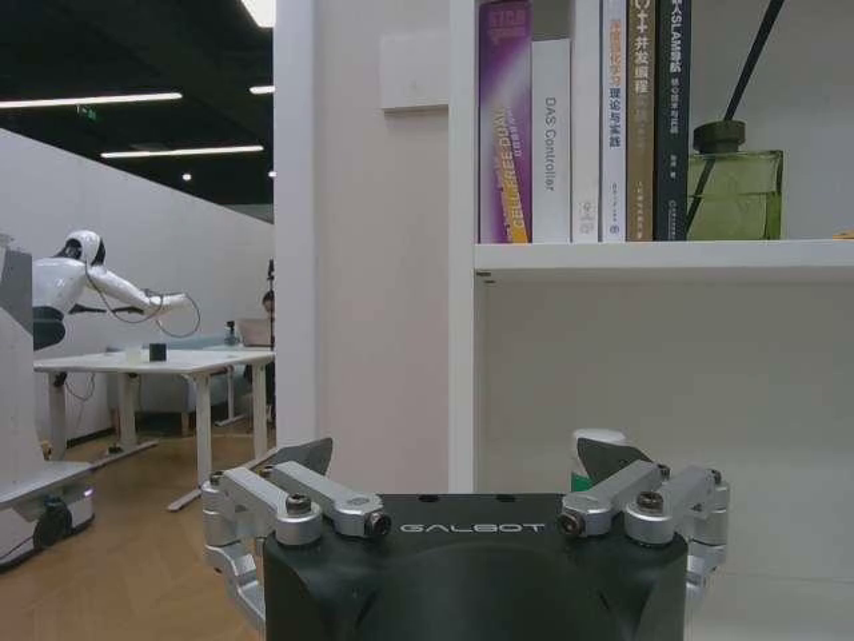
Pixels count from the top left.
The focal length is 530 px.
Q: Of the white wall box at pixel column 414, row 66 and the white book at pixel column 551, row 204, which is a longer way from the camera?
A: the white wall box
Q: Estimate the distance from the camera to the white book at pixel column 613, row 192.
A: 16.0in
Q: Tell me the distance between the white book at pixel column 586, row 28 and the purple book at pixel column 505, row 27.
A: 2.5in
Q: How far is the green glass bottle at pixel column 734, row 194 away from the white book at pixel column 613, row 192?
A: 4.9in
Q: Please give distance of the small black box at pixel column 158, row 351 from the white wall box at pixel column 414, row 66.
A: 109.0in
